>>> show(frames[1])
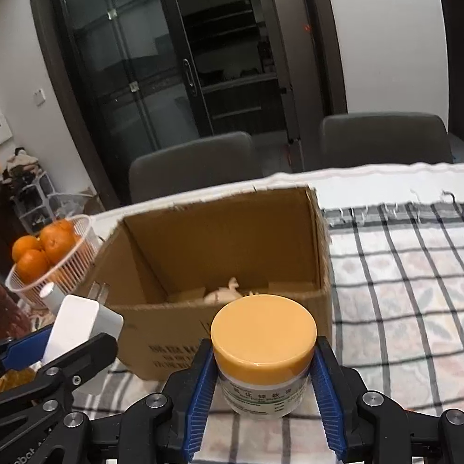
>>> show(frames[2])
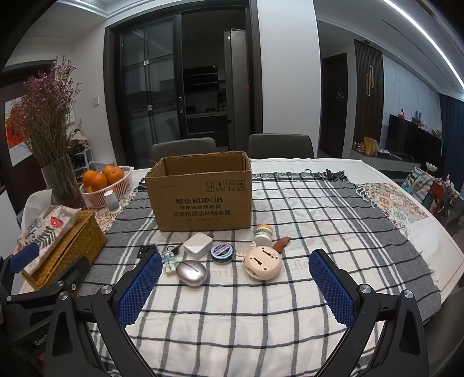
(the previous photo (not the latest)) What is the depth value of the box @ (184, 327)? about 213 mm
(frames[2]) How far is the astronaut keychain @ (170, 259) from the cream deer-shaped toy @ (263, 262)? about 180 mm
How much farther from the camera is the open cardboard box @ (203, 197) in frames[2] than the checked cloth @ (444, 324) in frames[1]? 75 mm
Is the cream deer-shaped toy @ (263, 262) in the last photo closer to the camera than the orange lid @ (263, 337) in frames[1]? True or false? false
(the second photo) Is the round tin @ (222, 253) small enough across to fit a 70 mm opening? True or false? true
